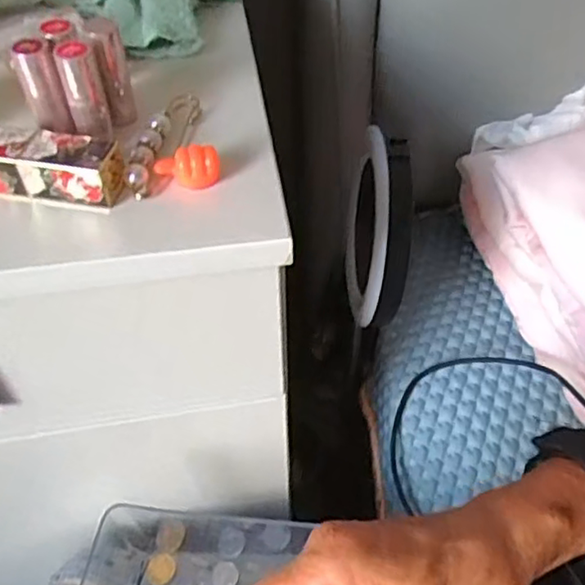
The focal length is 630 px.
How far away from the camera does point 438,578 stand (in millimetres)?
243

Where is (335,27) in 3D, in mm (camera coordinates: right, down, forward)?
(38, -238, 549)

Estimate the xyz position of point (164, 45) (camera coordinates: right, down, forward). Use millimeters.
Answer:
(-75, -145, 367)

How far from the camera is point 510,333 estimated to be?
61.9 cm

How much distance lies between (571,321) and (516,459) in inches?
5.27

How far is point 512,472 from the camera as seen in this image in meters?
0.55

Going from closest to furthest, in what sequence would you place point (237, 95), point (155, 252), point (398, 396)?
point (155, 252) → point (237, 95) → point (398, 396)

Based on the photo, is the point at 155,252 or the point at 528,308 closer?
the point at 155,252

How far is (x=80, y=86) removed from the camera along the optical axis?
29.0 centimetres

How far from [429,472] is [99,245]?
0.39m

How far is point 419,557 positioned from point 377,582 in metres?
0.02

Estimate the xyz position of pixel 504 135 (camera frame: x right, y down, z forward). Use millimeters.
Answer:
(204, -151, 584)

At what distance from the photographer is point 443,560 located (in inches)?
9.75

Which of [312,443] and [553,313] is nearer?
[553,313]

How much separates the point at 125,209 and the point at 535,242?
372 mm

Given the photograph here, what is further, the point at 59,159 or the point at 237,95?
the point at 237,95

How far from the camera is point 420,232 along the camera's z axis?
2.341ft

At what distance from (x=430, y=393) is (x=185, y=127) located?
1.217ft

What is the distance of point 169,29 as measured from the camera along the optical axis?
0.36 metres

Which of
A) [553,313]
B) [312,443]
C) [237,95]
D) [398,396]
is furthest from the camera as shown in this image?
[312,443]

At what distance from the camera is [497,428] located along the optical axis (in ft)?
1.86

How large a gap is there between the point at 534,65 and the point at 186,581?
0.56 m

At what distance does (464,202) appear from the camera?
2.081 ft
